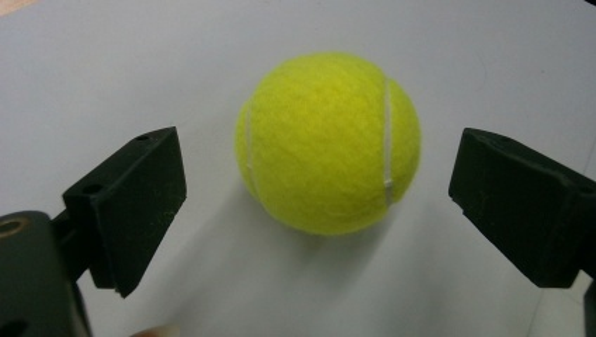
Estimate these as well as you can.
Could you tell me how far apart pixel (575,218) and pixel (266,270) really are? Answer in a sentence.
A straight line from pixel (575,218) to pixel (266,270) would be 9.7 cm long.
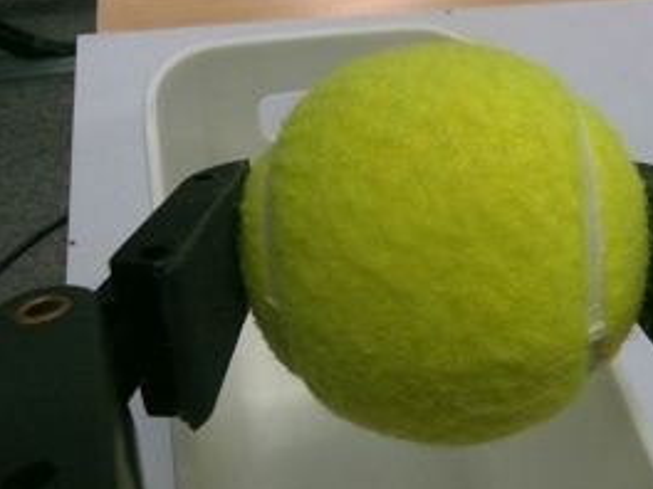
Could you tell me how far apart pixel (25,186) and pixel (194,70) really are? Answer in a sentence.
A straight line from pixel (25,186) to pixel (194,70) would be 106.5 cm long.
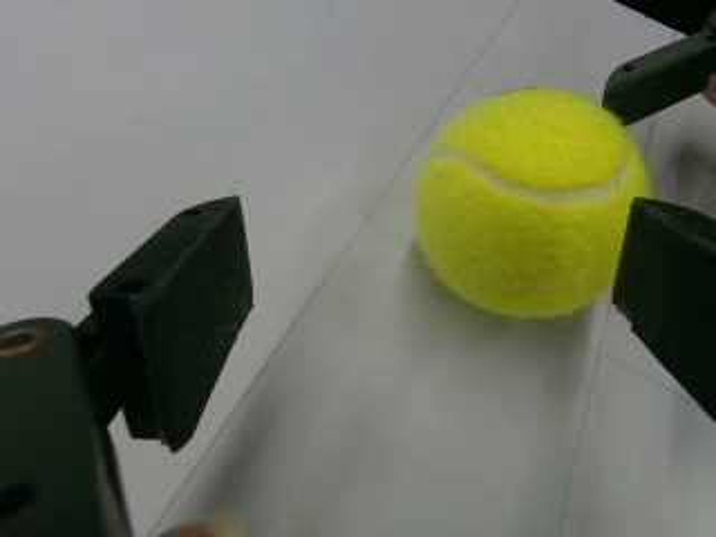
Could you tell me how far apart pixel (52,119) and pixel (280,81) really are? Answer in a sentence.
A straight line from pixel (52,119) to pixel (280,81) would be 7.9 cm long.
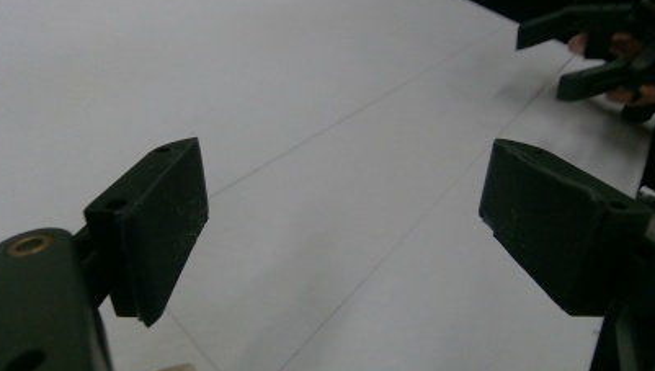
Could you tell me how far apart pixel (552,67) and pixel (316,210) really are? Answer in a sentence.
A straight line from pixel (552,67) to pixel (316,210) would be 39.7 cm long.
